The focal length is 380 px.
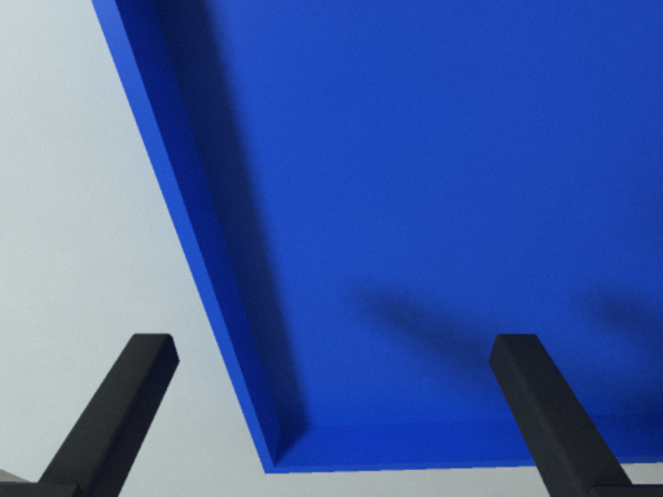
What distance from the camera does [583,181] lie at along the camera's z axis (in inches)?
5.83

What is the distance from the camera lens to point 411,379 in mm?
209

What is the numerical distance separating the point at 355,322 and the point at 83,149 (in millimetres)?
141

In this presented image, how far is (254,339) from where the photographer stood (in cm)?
19.8

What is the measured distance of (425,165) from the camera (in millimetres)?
147

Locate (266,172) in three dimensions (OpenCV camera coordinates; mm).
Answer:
(-26, -30, 151)

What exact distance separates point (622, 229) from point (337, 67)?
0.440 feet

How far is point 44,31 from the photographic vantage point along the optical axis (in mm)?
131

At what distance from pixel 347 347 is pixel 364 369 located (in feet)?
0.062

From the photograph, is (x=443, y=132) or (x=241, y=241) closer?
(x=443, y=132)

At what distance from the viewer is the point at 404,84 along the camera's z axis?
0.133 meters

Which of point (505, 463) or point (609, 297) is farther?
point (505, 463)

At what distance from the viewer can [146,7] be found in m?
0.118

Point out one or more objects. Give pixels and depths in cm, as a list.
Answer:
- tray [411,212]: 15.8 cm

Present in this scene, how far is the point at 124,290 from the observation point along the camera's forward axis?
0.617 feet

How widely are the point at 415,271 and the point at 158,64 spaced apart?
0.127 m

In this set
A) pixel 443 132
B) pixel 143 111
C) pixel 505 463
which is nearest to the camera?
pixel 143 111

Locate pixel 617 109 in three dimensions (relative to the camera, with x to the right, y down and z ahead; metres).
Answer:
(0.101, -0.049, 0.134)
